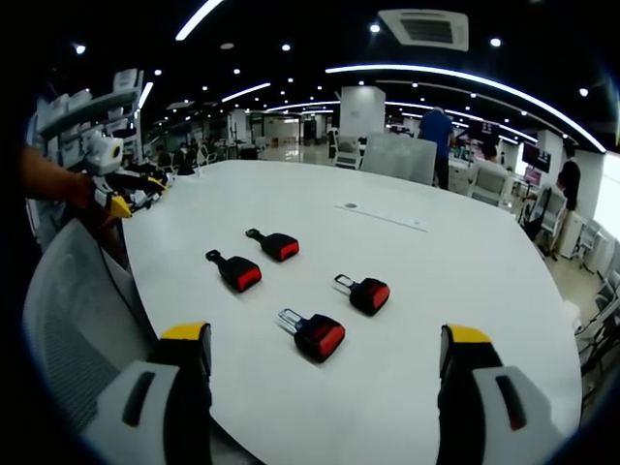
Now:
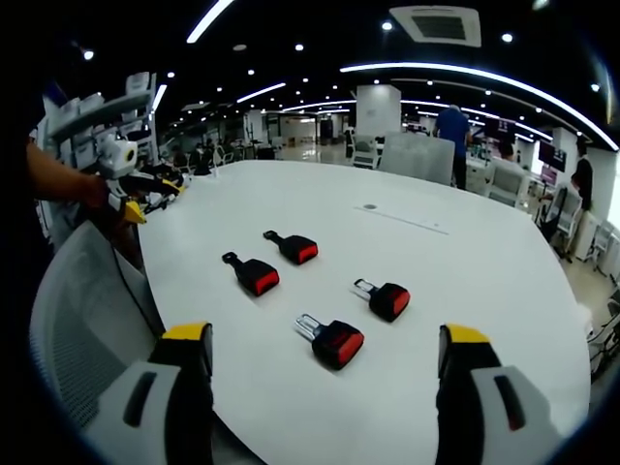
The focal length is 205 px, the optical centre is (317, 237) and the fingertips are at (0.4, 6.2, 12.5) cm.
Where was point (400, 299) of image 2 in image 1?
[380, 294]
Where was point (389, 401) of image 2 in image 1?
[374, 393]
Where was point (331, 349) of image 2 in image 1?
[312, 342]
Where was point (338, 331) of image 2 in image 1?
[319, 325]
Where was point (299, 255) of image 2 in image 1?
[281, 252]
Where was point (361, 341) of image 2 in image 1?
[343, 334]
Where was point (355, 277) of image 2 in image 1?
[335, 273]
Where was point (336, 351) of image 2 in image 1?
[318, 343]
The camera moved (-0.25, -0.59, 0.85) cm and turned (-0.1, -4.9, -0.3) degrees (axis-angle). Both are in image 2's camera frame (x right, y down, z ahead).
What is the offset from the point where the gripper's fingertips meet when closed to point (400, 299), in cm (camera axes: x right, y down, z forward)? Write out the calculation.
In image 1: (380, 294)
Lens distortion: small
With the camera's turn undone = (380, 294) rotated by (0.1, 4.9, 0.3) degrees = (399, 296)
Shift in y = 296 - 299 = -3 px, too small to triangulate
Depth by eye: about 25.6 cm
Right of the camera: about 11.4 cm
Down from the camera: about 8.5 cm
Offset = (right, down, depth) - fingertips = (11.4, 8.5, 25.6) - (0.4, 6.2, 12.5) = (11.0, 2.3, 13.1) cm
Is that point where the fingertips would close? no
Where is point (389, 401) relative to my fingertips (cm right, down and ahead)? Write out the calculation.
In image 1: (374, 393)
Lens distortion: too large to triangulate
Depth by eye: about 15.5 cm
Right of the camera: about 7.7 cm
Down from the camera: about 17.4 cm
Offset = (right, down, depth) - fingertips = (7.7, 17.4, 15.5) - (0.4, 6.2, 12.5) = (7.3, 11.2, 3.0) cm
Is that point where the fingertips would close? no
